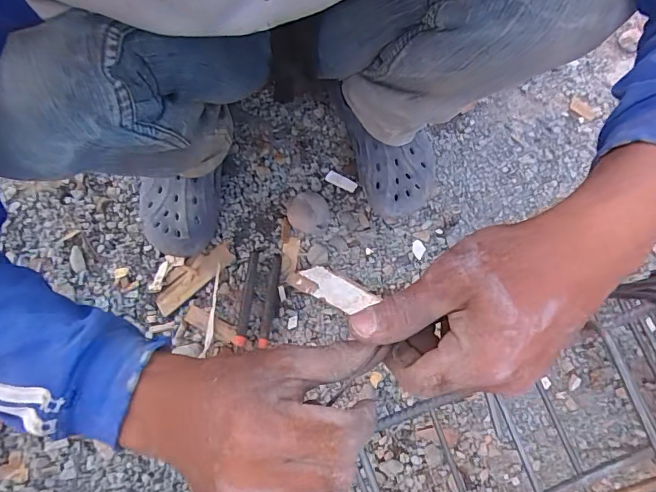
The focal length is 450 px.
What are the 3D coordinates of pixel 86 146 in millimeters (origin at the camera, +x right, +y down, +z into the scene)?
(-156, -64, 291)

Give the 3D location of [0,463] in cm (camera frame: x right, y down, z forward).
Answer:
(-42.8, 28.4, 59.0)

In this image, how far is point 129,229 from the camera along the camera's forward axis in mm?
659

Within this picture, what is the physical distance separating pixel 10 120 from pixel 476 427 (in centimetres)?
58.3

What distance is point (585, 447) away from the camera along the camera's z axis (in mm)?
585

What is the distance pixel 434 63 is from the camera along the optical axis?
0.368 m

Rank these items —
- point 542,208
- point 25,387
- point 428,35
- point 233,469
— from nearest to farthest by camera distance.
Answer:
1. point 233,469
2. point 25,387
3. point 428,35
4. point 542,208

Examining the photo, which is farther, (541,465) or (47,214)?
(47,214)

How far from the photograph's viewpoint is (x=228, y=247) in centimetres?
64.8

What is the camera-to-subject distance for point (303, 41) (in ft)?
1.525

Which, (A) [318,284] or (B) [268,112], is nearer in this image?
(A) [318,284]

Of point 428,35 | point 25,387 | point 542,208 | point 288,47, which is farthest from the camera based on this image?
point 542,208

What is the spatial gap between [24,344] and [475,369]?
0.781 feet

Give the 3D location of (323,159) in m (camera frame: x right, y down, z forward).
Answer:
(-0.007, -0.129, 0.673)

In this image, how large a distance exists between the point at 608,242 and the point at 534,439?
0.475 metres

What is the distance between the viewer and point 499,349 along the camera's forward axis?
0.205 metres

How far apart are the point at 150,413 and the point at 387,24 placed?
32.4cm

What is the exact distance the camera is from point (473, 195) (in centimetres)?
66.0

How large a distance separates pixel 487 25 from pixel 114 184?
566mm

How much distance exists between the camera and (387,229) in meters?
0.649

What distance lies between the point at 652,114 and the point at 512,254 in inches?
4.22

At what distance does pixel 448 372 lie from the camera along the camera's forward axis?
0.707 ft

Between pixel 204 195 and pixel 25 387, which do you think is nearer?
pixel 25 387
